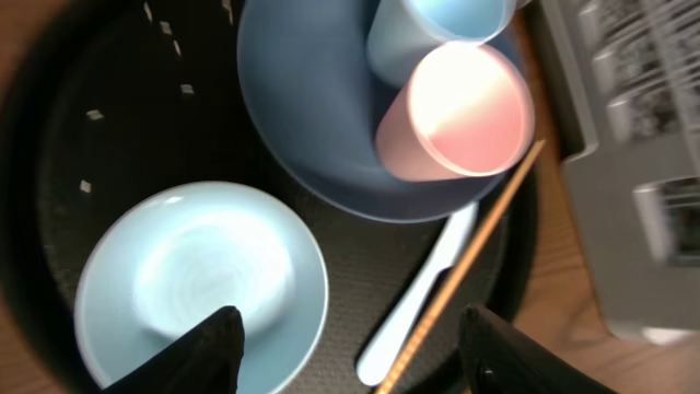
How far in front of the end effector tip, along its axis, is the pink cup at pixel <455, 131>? It's 15.1 cm.
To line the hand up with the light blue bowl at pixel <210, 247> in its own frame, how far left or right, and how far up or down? It's 8.9 cm to the left and 5.5 cm down.
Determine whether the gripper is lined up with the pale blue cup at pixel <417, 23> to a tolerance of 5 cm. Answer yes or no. no
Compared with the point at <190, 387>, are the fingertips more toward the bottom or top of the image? The fingertips are nearer the top of the image than the point at <190, 387>.
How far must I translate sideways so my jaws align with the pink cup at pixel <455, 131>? Should be 6.6 cm to the right.
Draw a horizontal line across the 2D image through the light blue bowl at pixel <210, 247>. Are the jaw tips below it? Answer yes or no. Yes.
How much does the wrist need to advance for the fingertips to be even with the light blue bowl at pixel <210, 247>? Around 11.6 cm forward.
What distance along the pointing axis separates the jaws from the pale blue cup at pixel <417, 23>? About 14.9 cm.
